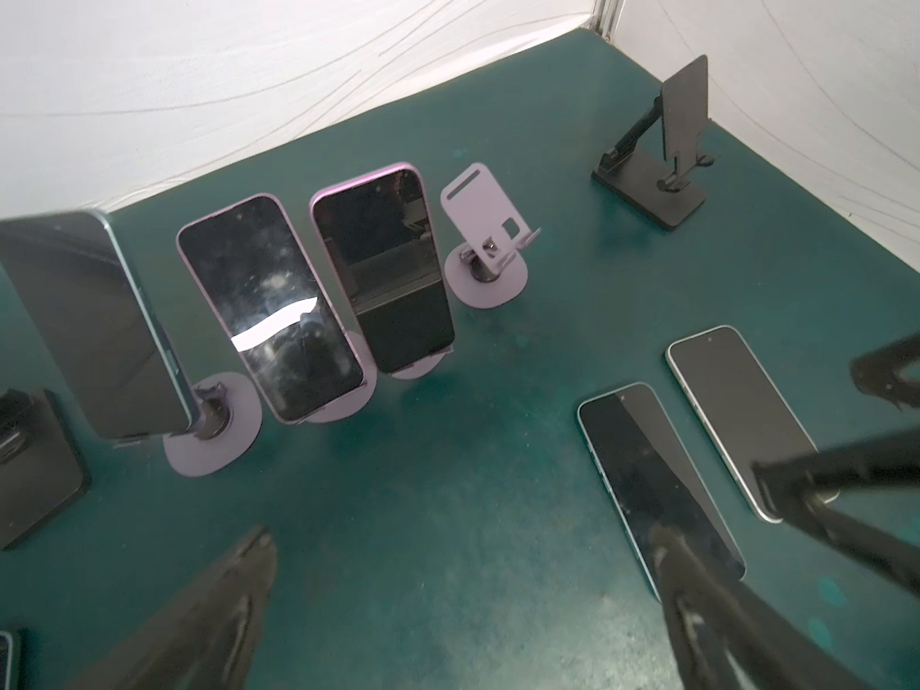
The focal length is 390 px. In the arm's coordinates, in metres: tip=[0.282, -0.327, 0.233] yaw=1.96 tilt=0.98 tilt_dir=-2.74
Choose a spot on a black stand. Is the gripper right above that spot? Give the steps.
Black stand: at (14, 437)
Going straight down, the gripper lands at: (463, 562)
Gap right in the image: about -0.340 m
Gap up in the image: about 0.080 m
Image right, in the arm's axes = (cos(yaw), sin(yaw)) = (cos(1.96), sin(1.96)) = (-0.379, 0.925)
Image up, in the arm's axes = (-sin(yaw), cos(yaw)) = (-0.925, -0.379)
Move = gap right * image right + gap up * image up = -0.340 * (-0.379, 0.925) + 0.080 * (-0.925, -0.379) = (0.055, -0.345) m
New position = tip + move = (0.282, -0.327) + (0.055, -0.345) = (0.337, -0.672) m
Distance to move = sqrt(0.055^2 + (-0.345)^2) = 0.349 m
Lined up (within 0.02 m)? 0.349 >= 0.02, so no
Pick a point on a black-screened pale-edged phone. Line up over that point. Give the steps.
Black-screened pale-edged phone: at (240, 248)
Going straight down, the gripper lands at: (463, 562)
Gap right in the image: about -0.150 m
Gap up in the image: about 0.177 m
Image right, in the arm's axes = (cos(yaw), sin(yaw)) = (cos(1.96), sin(1.96)) = (-0.379, 0.925)
Image up, in the arm's axes = (-sin(yaw), cos(yaw)) = (-0.925, -0.379)
Move = gap right * image right + gap up * image up = -0.150 * (-0.379, 0.925) + 0.177 * (-0.925, -0.379) = (-0.107, -0.206) m
New position = tip + move = (0.282, -0.327) + (-0.107, -0.206) = (0.175, -0.533) m
Distance to move = sqrt((-0.107)^2 + (-0.206)^2) = 0.232 m
Already lined up (within 0.02 m)? 0.232 >= 0.02, so no
